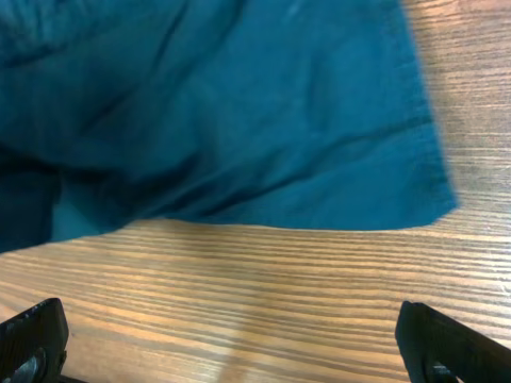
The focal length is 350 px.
[INFO] tool tip to the cloth seen at x=169, y=118 along axis (millimetres): 180
[INFO] the cloth seen at x=169, y=118 left/right from fingers (millimetres): 52 left
[INFO] Vertical direction from the gripper axis to the cloth seen at x=169, y=118 in wrist view: up
